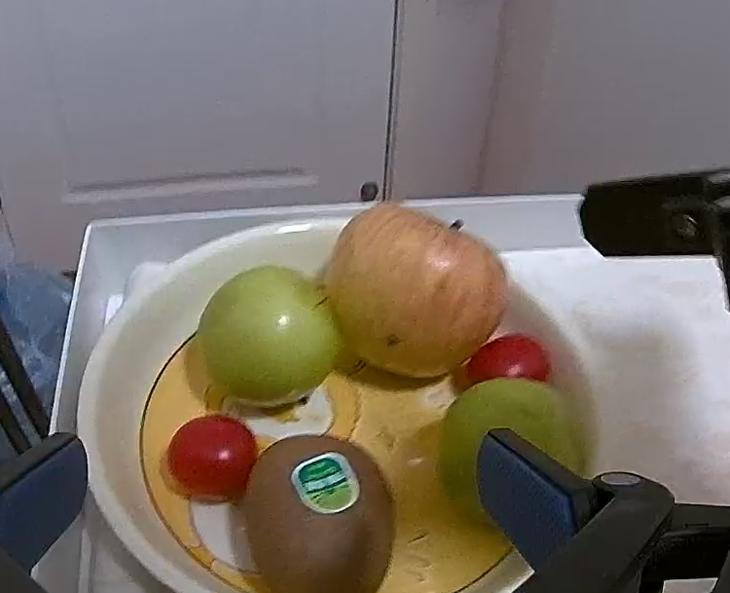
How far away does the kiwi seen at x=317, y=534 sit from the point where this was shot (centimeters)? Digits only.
21.6
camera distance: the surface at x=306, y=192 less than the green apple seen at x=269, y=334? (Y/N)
N
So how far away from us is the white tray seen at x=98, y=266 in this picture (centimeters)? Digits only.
31.4
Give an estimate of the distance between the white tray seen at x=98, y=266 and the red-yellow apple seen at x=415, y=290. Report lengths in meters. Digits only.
0.148
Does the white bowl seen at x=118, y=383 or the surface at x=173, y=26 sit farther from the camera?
surface at x=173, y=26
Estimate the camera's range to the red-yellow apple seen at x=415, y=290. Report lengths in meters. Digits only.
0.266
